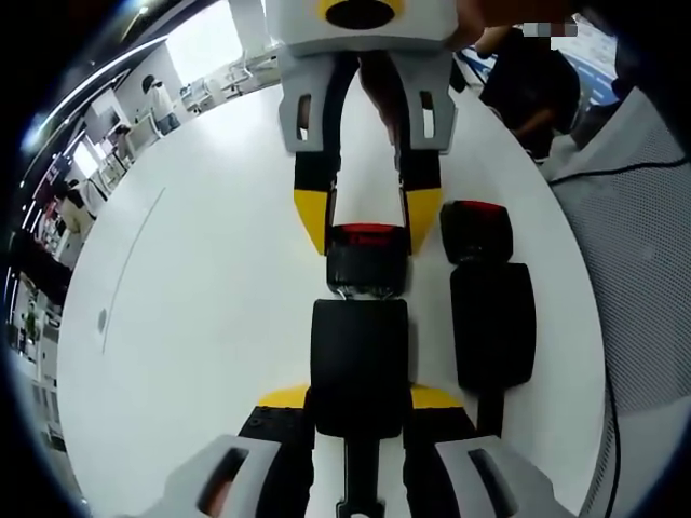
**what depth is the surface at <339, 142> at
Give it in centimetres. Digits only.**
12.0

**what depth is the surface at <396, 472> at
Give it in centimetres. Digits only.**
10.3

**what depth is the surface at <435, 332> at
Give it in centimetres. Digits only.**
14.1

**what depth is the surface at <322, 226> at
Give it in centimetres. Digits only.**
13.7

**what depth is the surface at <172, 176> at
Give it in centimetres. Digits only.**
28.6

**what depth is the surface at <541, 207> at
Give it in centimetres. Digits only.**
18.1

